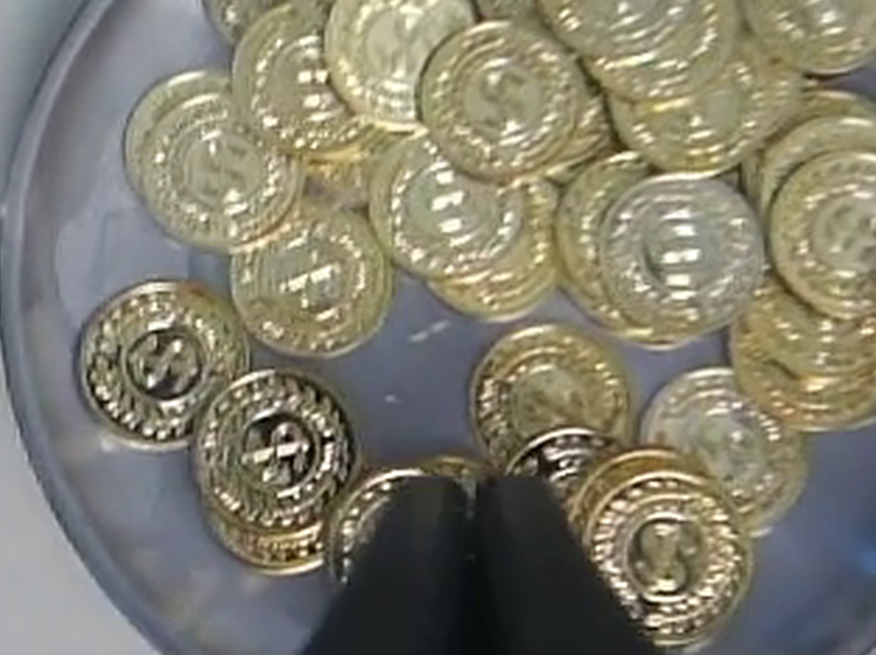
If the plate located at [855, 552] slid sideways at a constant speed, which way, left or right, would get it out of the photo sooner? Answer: right
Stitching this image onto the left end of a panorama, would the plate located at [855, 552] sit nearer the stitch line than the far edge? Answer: yes
